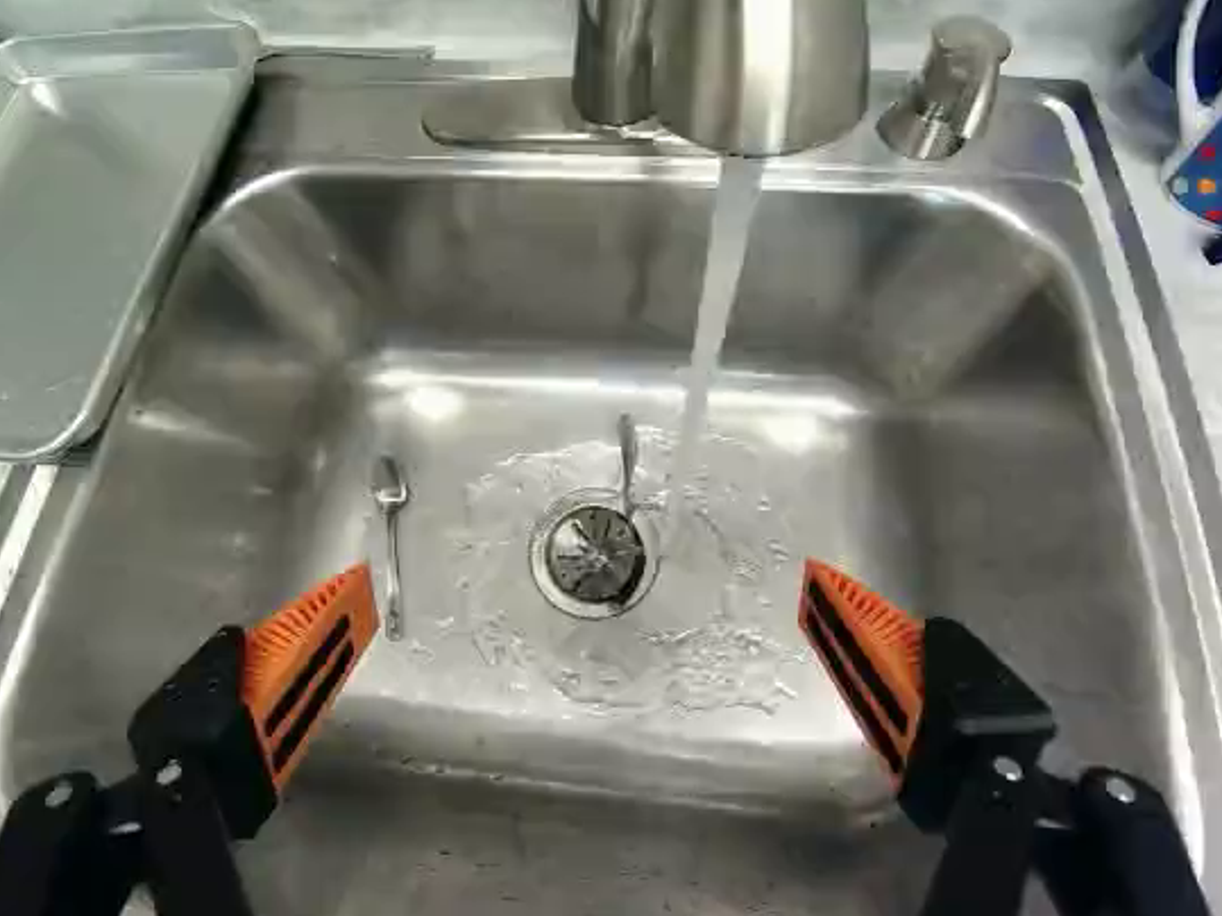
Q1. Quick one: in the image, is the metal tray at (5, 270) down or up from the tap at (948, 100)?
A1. down

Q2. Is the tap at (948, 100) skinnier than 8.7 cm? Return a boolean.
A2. true

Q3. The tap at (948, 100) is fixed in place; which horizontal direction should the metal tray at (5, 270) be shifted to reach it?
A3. right

